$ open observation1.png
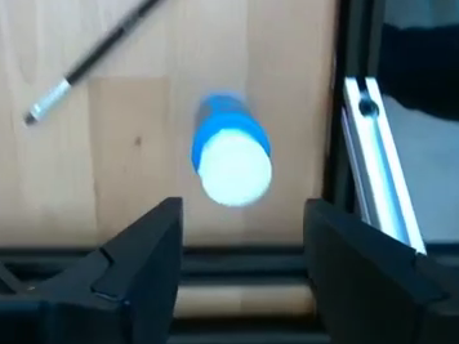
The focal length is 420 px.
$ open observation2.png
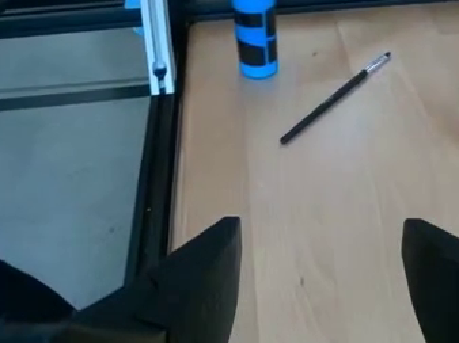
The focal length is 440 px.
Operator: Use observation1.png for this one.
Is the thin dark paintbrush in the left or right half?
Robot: Left.
